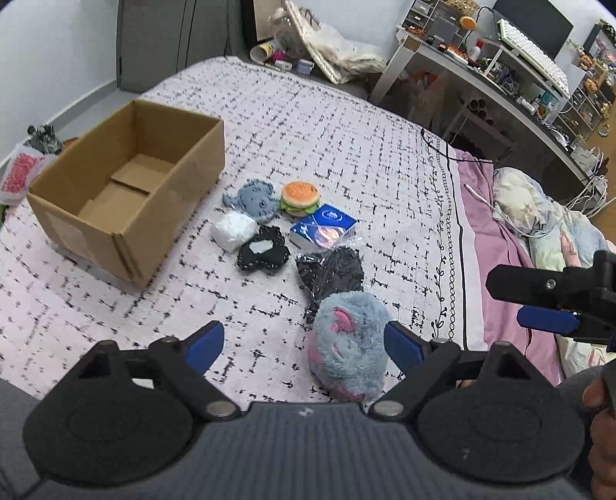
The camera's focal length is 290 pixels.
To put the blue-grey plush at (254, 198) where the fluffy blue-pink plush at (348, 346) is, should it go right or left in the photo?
Right
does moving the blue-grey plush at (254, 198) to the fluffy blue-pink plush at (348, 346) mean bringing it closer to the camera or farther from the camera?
Closer
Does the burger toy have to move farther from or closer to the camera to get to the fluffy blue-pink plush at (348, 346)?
Closer
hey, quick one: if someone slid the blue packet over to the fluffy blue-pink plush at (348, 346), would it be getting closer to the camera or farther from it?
Closer
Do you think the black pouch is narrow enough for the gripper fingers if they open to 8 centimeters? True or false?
True
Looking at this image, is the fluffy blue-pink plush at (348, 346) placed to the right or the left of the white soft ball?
Right
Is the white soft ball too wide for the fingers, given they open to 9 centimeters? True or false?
False
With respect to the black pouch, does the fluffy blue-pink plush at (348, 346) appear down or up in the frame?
Down
